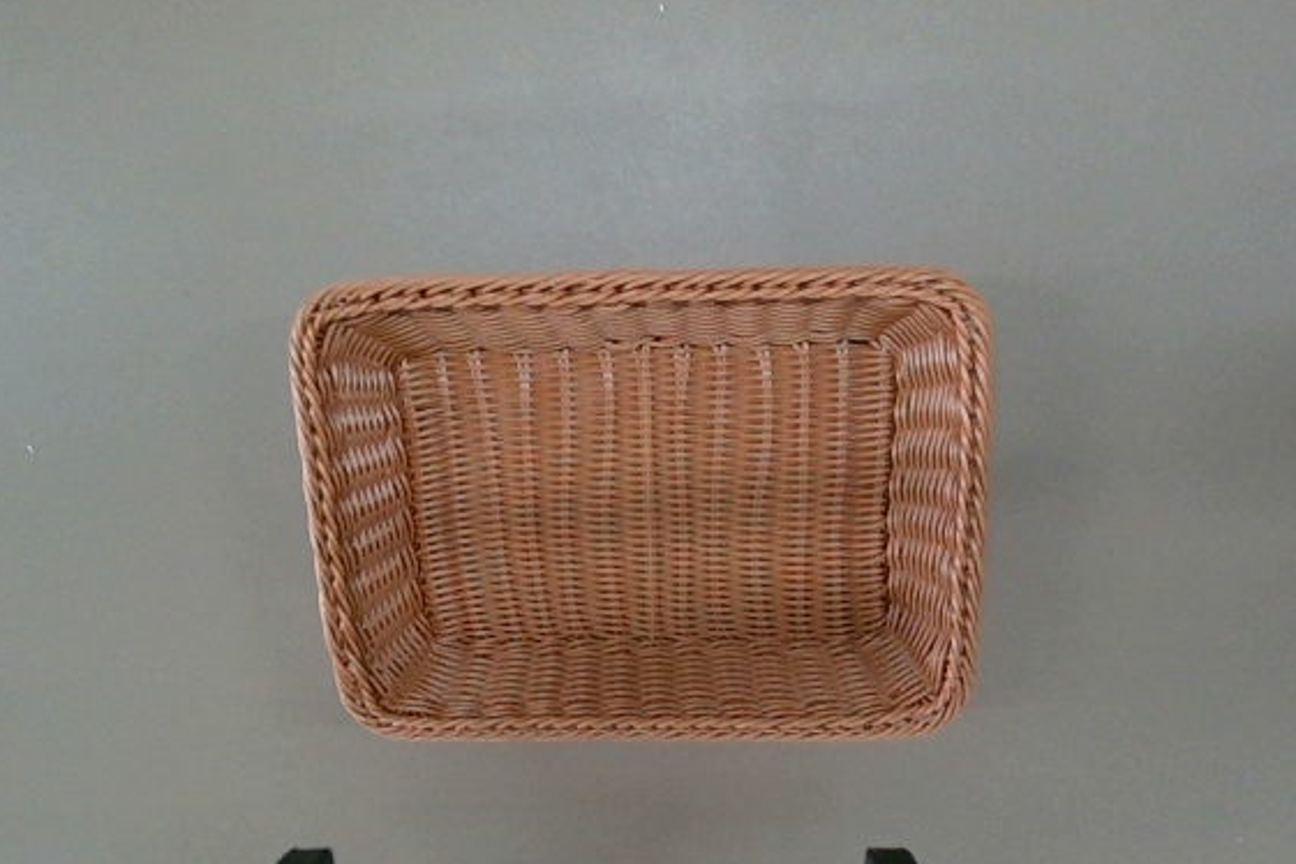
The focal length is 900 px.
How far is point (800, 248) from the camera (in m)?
0.481
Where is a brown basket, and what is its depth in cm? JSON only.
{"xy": [641, 287], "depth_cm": 43.0}
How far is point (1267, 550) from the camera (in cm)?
51.2
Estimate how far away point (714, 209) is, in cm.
47.8
